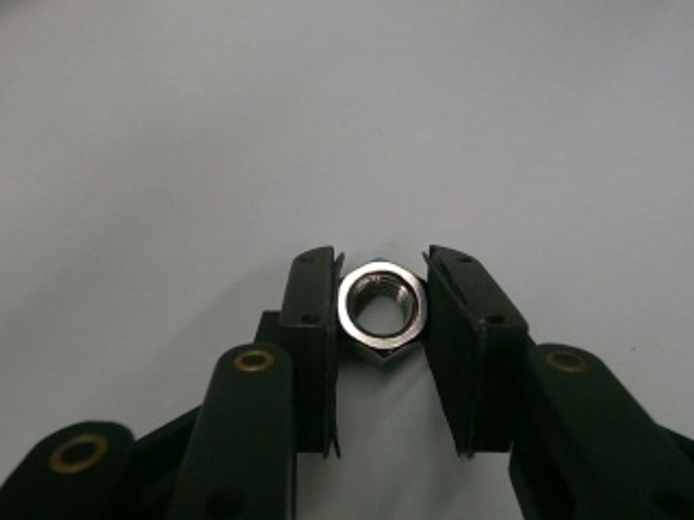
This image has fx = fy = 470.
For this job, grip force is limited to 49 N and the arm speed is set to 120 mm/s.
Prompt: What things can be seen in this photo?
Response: A metal hex nut, black gripper fingers, a pale surface

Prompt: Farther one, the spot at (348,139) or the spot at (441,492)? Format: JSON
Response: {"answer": "spot at (348,139)"}

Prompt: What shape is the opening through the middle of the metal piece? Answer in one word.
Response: Round

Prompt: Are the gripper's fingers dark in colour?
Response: Yes, the gripper's fingers are black.

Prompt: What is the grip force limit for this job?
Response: The grip force limit is 49 N.

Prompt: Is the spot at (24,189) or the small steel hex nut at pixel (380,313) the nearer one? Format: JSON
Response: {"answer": "small steel hex nut at pixel (380,313)"}

